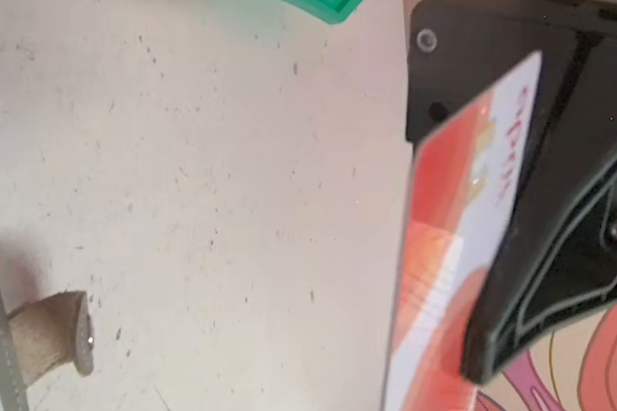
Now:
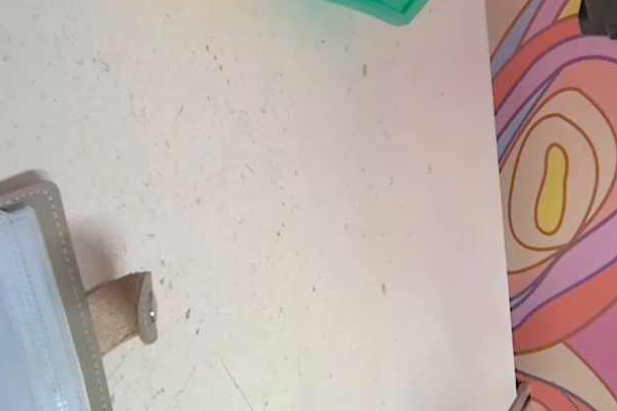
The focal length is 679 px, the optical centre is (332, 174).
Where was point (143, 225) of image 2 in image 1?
[71, 237]
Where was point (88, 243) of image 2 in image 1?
[9, 259]
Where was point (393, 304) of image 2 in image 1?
[320, 311]
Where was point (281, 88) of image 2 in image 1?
[215, 85]
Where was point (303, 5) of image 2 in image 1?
out of view
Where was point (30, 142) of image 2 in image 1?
out of view
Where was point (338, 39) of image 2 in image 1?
[270, 35]
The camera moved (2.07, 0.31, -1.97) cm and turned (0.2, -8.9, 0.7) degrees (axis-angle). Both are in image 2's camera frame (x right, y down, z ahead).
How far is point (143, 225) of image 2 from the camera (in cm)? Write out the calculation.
Match in image 1: (71, 237)
Lens distortion: small
Without the rotation = (71, 237) rotated by (-0.2, 8.9, -0.7) degrees = (187, 239)
Parallax in x = 187 - 143 = 44 px
Pixels from centre = 187 - 332 = -145 px
Depth = (focal length * move right - pixels from centre * move ahead) / parallax = (679 * 2.07 - (-145) * (-1.97)) / 44 = (1405.53 - 285.65) / 44 = 1119.88 / 44 = 25.5 cm
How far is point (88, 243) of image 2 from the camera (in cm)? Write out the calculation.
Match in image 1: (9, 259)
Lens distortion: small
Without the rotation = (9, 259) rotated by (-0.2, 8.9, -0.7) degrees = (131, 260)
Parallax in x = 131 - 88 = 43 px
Pixels from centre = 131 - 332 = -201 px
Depth = (focal length * move right - pixels from centre * move ahead) / parallax = (679 * 2.07 - (-201) * (-1.97)) / 43 = (1405.53 - 395.97) / 43 = 1009.56 / 43 = 23.5 cm
